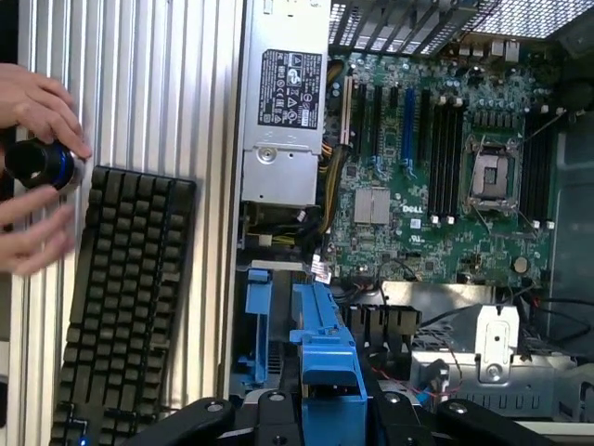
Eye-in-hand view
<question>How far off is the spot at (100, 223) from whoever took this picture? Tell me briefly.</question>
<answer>The camera is 44.1 cm from the spot at (100, 223).</answer>
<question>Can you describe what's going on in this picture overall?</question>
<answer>An opened computer with a green circuit board and a metal power supply sits beside a black keyboard on a ridged, silvery surface. A person's hands are around a dark, round object at the left edge. A blue and black gripper reaches in from the bottom of the view.</answer>
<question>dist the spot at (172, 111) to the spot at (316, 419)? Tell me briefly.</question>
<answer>It's about 45.2 cm.</answer>
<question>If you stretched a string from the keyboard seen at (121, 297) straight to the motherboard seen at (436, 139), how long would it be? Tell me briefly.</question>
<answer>About 44.3 cm.</answer>
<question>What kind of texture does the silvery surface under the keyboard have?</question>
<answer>Ridged, with parallel grooves</answer>
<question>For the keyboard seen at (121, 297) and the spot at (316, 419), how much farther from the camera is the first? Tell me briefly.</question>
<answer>34.6 cm farther.</answer>
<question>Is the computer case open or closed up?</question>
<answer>The computer case is open, with its insides showing.</answer>
